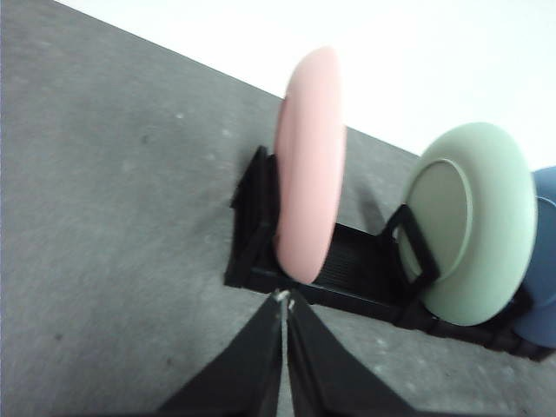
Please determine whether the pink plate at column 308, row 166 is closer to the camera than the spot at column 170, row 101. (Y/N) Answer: Y
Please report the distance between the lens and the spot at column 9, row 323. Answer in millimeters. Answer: 248 mm
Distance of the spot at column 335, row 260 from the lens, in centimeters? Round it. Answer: 44 cm
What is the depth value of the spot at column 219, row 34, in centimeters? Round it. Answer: 66 cm
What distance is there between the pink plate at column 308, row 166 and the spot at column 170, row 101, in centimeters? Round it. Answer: 35 cm
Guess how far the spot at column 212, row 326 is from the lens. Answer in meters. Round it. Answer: 0.31 m
